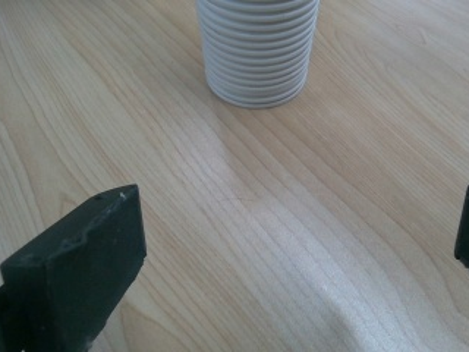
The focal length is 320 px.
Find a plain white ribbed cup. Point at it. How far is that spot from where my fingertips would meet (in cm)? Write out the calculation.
Where the fingertips would meet: at (295, 194), depth ≈ 11.2 cm
Plain white ribbed cup: at (257, 33), depth ≈ 16.9 cm
Ahead = object depth − fingertip depth = 16.9 − 11.2 = 5.7 cm
Right of the fingertips ≈ -1.6 cm
Down from the fingertips ≈ -8.2 cm
Straight-line distance = √(ahead² + right² + down²) = √(5.7² + (-1.6)² + (-8.2)²) = 10.1 cm
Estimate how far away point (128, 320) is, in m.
0.145
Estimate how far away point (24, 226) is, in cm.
16.6
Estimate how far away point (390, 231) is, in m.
0.173
